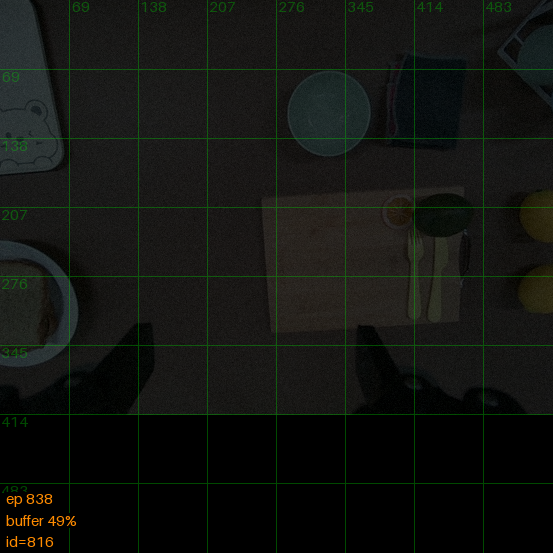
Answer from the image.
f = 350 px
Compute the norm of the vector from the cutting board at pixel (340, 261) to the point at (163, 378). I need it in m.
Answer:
~0.389m
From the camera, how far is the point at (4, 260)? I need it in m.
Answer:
~0.561m
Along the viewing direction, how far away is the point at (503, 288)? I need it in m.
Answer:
~0.594m
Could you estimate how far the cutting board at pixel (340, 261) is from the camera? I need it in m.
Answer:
~0.574m
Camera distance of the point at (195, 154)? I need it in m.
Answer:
~0.560m
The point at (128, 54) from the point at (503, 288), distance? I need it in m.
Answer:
~0.736m
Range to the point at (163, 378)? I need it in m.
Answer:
~0.630m
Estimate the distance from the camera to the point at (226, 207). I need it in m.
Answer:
~0.574m
